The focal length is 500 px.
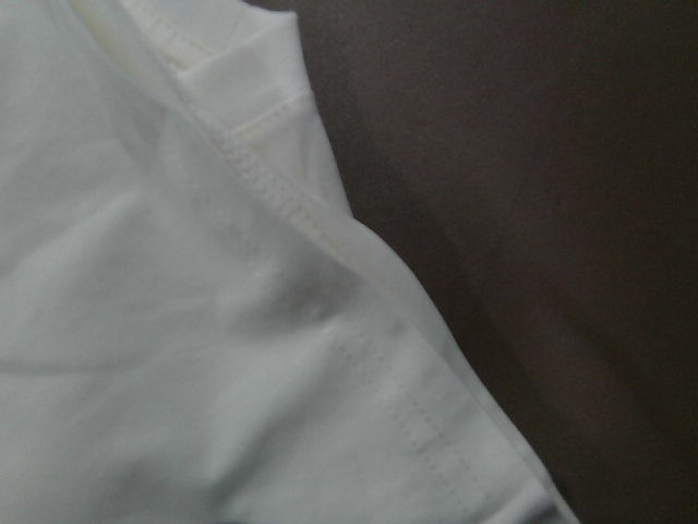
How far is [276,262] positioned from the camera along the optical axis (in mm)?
131

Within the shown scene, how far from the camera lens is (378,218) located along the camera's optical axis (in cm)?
14.3

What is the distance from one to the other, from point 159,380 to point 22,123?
77 millimetres

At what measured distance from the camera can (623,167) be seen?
0.472ft

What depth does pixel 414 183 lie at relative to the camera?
14.3cm

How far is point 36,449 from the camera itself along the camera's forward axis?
13.0 centimetres

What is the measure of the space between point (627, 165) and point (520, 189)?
0.032m

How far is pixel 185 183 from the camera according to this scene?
13.3cm

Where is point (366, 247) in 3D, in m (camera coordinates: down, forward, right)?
(-0.004, 0.136, 0.004)

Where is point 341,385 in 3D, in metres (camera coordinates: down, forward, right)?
(0.033, 0.134, -0.002)

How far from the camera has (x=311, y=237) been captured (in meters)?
0.131

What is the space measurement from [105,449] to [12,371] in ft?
0.105

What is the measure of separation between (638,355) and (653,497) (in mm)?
40

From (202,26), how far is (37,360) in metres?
0.099

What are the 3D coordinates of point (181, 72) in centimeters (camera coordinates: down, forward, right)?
(-5.0, 13.4, -4.5)

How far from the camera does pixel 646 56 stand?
0.476 feet

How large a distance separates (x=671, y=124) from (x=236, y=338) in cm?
13.7

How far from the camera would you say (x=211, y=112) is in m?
0.132
